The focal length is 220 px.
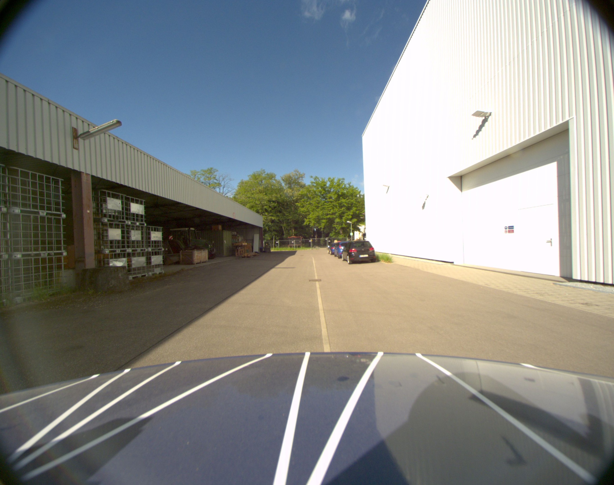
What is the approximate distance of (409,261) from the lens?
13.9m

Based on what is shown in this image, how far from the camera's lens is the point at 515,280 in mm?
7075

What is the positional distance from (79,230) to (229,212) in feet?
41.6

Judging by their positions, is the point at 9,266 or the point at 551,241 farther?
the point at 551,241

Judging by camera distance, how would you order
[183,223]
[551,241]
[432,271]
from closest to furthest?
1. [551,241]
2. [432,271]
3. [183,223]

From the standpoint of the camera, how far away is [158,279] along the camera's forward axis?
987 cm

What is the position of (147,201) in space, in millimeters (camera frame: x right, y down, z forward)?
(-12743, -3436, 17058)

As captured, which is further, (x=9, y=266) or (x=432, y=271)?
(x=432, y=271)

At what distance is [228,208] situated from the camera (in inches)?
769

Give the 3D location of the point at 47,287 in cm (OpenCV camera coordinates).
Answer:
(-753, 122, 623)

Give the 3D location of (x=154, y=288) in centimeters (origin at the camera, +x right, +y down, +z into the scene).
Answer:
(-577, 161, 807)

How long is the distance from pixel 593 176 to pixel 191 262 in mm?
18130

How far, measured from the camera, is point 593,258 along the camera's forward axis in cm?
526

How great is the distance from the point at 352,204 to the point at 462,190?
116 feet

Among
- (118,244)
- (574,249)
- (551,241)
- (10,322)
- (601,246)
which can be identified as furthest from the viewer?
(118,244)

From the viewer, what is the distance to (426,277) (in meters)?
8.61

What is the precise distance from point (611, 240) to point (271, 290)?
8828mm

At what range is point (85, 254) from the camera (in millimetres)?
7059

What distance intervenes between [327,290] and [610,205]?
23.8ft

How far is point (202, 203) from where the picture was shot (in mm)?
14696

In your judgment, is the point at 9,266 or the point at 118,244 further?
the point at 118,244

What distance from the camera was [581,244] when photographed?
216 inches

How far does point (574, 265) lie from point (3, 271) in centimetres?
1572
